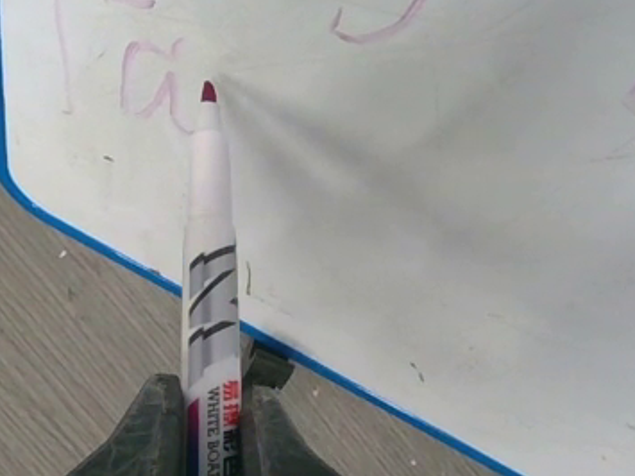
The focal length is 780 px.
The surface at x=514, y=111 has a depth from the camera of 5.7 in.
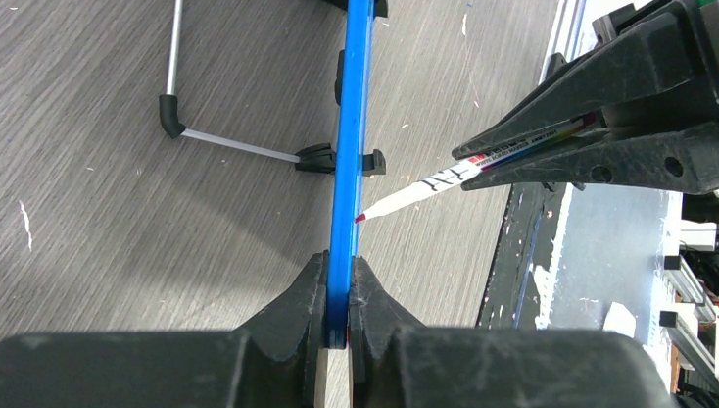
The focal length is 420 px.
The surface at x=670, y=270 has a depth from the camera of 32.6 in.
